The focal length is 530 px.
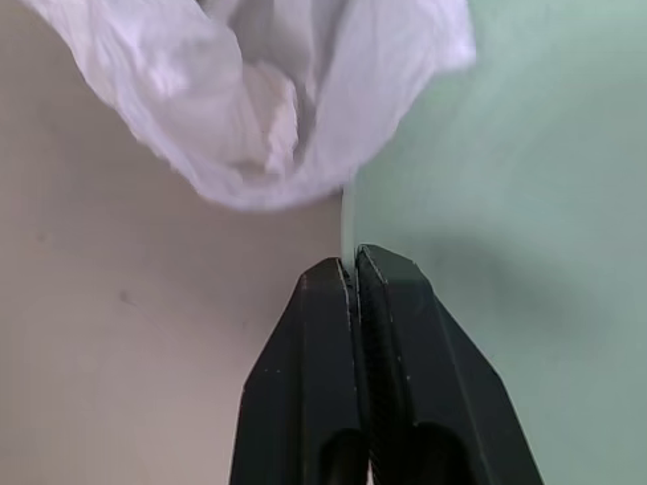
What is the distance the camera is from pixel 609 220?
0.391 feet

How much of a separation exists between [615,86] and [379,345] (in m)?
0.094

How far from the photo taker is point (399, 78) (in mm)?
93

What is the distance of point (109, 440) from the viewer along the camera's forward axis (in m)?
0.130

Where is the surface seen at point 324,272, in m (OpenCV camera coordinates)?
(0.000, 0.005, 0.088)

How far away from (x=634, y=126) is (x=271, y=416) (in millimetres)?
109

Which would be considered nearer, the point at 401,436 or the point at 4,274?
the point at 401,436

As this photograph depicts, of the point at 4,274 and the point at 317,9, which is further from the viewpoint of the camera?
the point at 4,274

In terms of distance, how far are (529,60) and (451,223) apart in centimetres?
4.4

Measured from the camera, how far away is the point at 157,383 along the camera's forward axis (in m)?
0.133

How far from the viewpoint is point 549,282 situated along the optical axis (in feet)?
0.385

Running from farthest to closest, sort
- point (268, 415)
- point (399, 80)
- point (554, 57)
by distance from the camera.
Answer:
point (554, 57) → point (399, 80) → point (268, 415)

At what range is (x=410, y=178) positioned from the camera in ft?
0.373

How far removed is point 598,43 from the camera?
12.4 centimetres

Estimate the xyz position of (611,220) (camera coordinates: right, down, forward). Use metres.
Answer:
(0.064, -0.005, 0.119)

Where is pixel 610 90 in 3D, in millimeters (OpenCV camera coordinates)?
(67, -35, 124)

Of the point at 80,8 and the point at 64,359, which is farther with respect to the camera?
the point at 64,359

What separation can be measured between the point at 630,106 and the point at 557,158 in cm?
2.1

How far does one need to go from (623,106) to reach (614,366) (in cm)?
5.9

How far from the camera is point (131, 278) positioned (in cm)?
13.8

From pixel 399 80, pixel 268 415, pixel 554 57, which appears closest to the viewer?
pixel 268 415

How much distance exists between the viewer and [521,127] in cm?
12.2

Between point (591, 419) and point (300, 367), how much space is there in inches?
3.08
